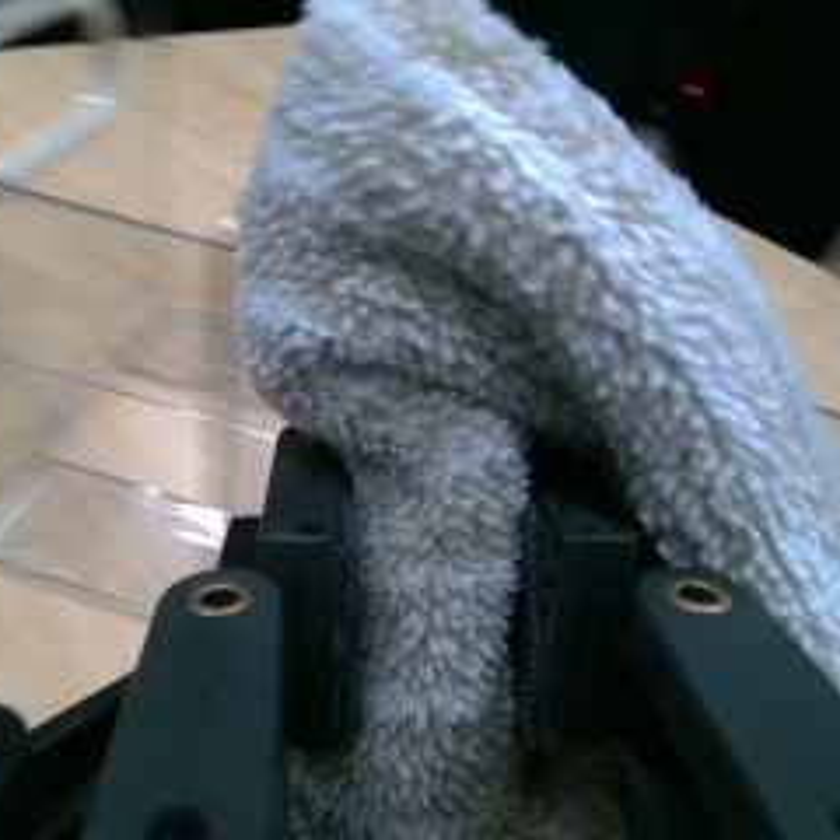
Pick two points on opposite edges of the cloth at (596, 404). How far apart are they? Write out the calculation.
True size ≈ 4.9 cm
Opposite edges: (316, 434), (803, 382)
Size in pixels = √((803 − 316)² + (434 − 382)²) = 490 px
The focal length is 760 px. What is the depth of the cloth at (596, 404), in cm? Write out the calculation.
Distance = focal length × true size / size in pixels = 760 × 4.9 / 490 = 7.6 cm
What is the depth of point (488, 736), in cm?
8.0
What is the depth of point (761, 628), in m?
0.063
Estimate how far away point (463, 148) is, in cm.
7.2
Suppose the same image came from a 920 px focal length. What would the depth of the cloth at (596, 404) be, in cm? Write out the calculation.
Distance = focal length × true size / size in pixels = 920 × 4.9 / 490 = 9.2 cm
